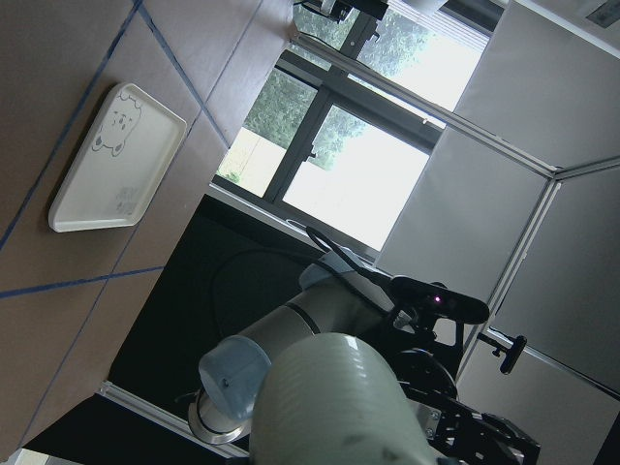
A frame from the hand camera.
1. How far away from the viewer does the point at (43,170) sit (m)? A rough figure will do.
Somewhere near 0.52 meters.
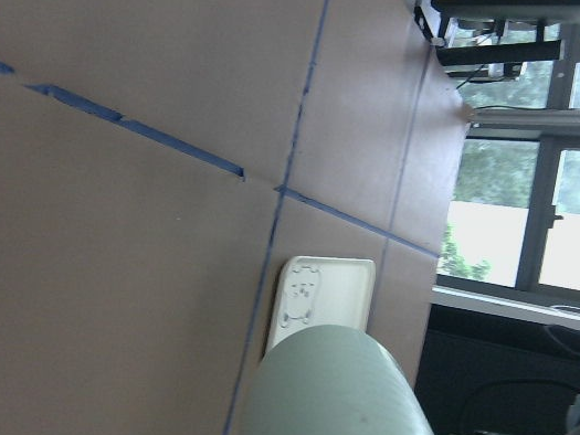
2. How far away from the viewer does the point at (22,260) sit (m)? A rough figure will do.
Somewhere near 0.39 meters.
